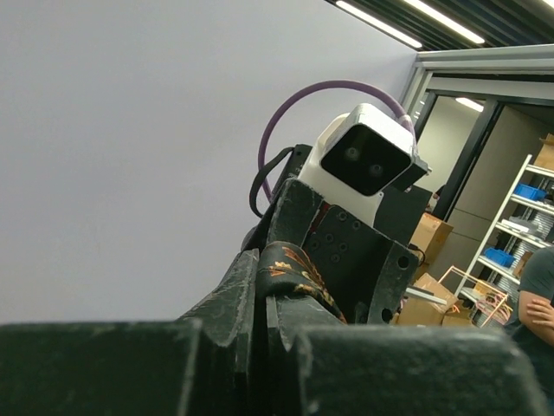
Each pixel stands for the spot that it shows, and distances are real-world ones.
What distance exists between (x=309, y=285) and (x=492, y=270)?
4.51 metres

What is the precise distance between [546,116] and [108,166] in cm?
498.1

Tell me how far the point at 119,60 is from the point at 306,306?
607 mm

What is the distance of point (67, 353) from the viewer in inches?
1.23

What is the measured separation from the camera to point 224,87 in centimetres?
64.3

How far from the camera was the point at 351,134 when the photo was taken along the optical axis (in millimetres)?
216

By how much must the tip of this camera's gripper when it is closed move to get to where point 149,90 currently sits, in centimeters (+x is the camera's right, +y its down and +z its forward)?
(-20.4, -21.3, 45.6)

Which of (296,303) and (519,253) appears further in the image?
(519,253)

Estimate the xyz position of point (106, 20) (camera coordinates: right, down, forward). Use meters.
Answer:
(-0.257, -0.283, 0.553)

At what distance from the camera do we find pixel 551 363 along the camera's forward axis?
1.48 meters

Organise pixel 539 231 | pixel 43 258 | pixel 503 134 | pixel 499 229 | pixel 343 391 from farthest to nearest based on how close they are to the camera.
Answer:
1. pixel 503 134
2. pixel 499 229
3. pixel 539 231
4. pixel 43 258
5. pixel 343 391

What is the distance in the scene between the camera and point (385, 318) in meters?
0.20

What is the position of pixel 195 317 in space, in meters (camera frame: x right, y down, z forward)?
(-0.018, 0.024, 0.079)

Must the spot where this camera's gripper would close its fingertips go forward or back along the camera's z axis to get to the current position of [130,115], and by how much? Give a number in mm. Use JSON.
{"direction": "forward", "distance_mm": 460}

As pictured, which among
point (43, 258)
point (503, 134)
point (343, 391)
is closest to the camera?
point (343, 391)

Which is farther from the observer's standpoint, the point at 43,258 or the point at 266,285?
the point at 43,258

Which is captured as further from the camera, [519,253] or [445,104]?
[445,104]

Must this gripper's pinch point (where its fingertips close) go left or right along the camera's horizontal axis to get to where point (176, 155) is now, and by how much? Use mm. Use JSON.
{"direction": "left", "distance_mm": 173}

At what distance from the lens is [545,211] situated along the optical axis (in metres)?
3.57

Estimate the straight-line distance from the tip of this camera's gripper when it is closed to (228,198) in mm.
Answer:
575

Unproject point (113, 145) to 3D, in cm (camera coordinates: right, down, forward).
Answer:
(-27.4, -10.5, 61.6)

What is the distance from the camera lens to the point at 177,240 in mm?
712

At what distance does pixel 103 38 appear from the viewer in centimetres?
55.9

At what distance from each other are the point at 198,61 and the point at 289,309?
60.7 cm

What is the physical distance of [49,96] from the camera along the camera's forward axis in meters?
0.56

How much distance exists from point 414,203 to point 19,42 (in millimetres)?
852

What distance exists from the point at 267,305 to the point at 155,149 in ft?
1.98
